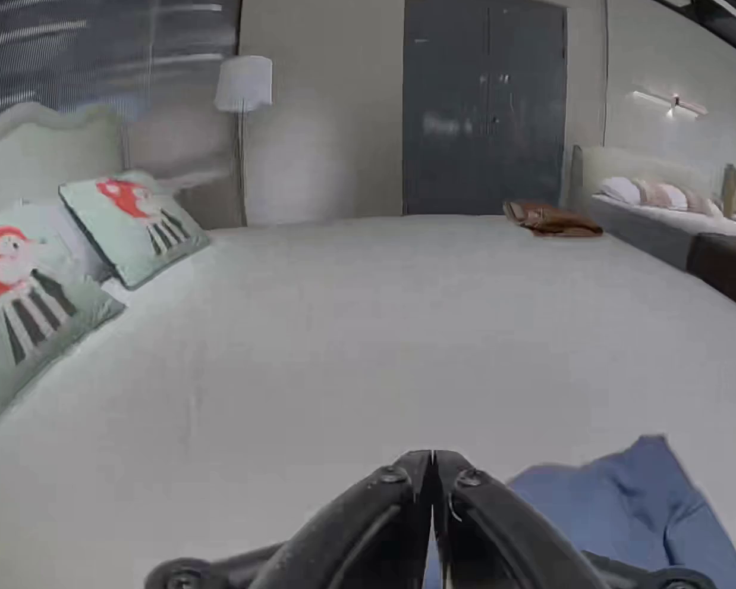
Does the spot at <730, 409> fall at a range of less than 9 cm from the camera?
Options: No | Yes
No
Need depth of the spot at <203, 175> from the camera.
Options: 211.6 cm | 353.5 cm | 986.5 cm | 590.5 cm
211.6 cm
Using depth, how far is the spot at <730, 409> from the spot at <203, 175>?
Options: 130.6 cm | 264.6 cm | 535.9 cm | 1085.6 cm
264.6 cm
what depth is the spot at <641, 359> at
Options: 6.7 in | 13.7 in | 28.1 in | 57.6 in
13.7 in
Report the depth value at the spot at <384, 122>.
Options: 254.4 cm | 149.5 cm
254.4 cm
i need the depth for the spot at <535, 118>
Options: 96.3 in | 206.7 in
96.3 in
